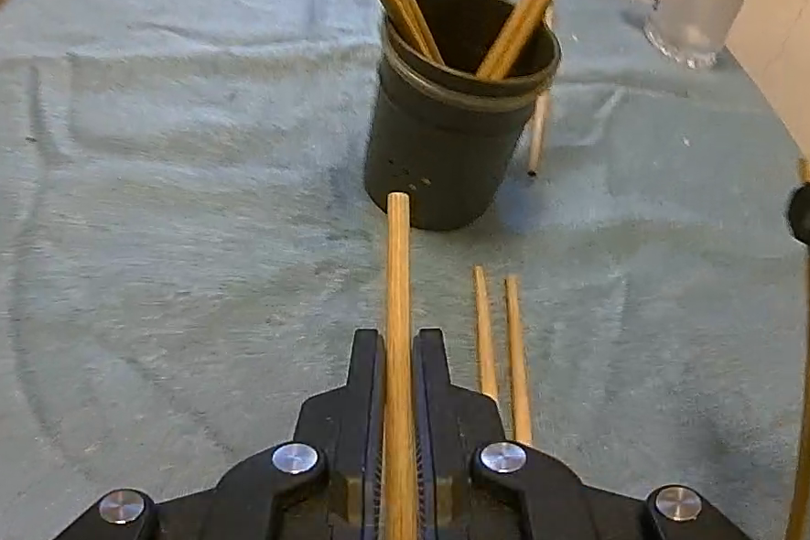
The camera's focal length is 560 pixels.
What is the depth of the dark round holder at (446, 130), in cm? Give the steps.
Real size ≈ 7.2 cm
Edges: (379, 72), (517, 141)
Size in the image = √((517 − 379)² + (141 − 72)²) = 154 px
Distance = focal length × real size ÷ size in the image = 560 × 7.2 ÷ 154 = 26.2 cm
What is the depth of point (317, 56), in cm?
38.5
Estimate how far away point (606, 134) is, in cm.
37.7
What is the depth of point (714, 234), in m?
0.328
